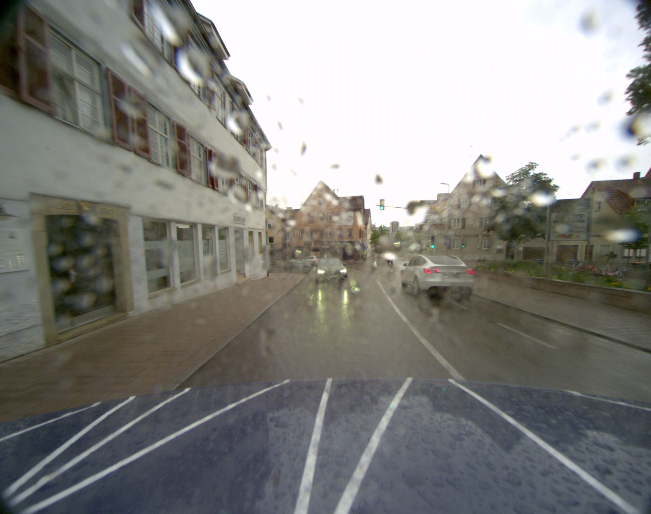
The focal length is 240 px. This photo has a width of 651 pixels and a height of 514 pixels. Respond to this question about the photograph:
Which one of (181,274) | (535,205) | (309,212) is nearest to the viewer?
(181,274)

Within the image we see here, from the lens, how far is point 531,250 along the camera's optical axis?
33.2 meters

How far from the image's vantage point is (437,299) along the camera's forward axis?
728 cm

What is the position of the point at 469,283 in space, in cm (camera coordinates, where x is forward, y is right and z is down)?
(706, 437, 80)

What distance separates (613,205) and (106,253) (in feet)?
165

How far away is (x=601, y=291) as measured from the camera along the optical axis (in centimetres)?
693

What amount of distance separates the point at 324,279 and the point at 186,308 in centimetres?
767

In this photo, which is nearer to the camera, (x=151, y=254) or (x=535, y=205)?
(x=151, y=254)

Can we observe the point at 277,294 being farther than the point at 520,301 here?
Yes

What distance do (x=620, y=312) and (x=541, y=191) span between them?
40.4 feet

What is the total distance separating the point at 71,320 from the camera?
460 cm

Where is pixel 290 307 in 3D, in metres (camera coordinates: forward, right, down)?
(7.89, -1.16, 1.69)

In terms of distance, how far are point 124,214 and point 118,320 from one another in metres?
2.42

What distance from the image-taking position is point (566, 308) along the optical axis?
681 centimetres

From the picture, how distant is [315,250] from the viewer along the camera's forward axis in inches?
1946

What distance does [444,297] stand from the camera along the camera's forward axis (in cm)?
720

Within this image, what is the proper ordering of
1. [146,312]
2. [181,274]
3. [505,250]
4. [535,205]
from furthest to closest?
[505,250], [535,205], [181,274], [146,312]

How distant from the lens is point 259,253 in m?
16.8

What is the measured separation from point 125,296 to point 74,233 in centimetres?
162

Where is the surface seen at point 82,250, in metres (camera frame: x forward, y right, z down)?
(5.36, -5.37, -0.14)

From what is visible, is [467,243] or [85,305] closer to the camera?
[85,305]

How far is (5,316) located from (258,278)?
12.9 metres

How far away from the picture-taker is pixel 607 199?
102 ft
